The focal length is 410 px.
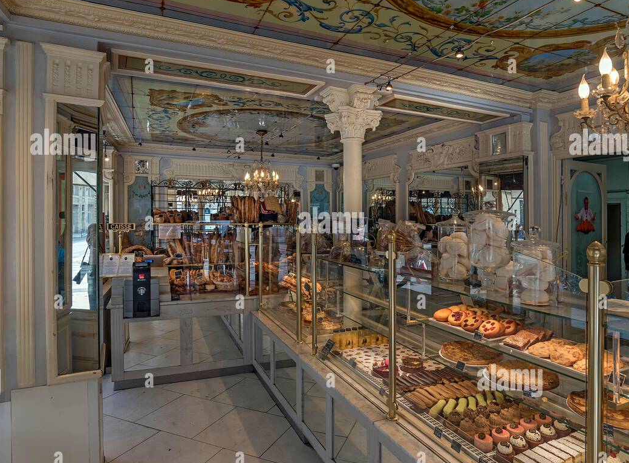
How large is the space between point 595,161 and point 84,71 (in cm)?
816

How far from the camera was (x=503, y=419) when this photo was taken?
1.91m

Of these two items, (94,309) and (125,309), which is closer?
(94,309)

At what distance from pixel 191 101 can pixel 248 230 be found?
2.61m

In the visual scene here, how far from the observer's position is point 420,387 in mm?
2309

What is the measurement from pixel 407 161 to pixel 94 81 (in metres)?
6.33

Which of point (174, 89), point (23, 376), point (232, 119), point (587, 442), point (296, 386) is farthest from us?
point (232, 119)

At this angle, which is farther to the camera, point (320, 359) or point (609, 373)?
point (320, 359)

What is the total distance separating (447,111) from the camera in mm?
5819

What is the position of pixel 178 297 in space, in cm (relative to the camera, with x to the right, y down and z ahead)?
(-160, 78, 484)

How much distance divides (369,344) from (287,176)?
823cm

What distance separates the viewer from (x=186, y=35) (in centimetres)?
365

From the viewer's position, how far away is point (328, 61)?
4.18m

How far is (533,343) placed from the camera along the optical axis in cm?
175

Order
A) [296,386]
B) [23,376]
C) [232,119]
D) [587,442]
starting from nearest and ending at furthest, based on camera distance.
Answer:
1. [587,442]
2. [23,376]
3. [296,386]
4. [232,119]

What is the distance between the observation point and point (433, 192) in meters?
7.89

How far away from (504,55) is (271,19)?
8.47 feet

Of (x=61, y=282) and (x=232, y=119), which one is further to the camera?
(x=232, y=119)

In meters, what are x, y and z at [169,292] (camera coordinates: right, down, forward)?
(-1.66, 0.71, 4.72)

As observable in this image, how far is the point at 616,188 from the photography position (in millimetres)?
7641

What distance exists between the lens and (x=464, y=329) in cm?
201

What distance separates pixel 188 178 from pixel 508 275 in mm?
9256

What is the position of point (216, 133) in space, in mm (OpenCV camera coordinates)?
(-1988, -1986, 8471)
